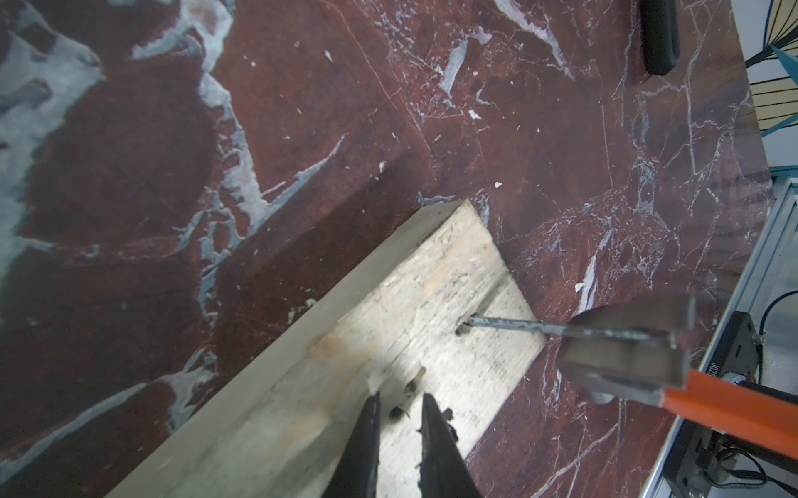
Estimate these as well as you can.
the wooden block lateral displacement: left 0.041 m
